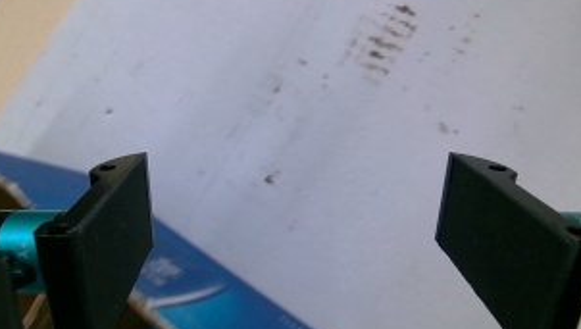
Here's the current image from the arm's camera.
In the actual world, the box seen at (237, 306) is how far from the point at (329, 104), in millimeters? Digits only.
176
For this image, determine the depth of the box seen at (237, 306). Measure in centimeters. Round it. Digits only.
25
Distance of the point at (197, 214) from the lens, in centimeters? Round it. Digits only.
34
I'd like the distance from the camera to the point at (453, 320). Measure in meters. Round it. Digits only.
0.32
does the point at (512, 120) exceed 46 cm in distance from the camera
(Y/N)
N.
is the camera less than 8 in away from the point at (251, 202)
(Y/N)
N.
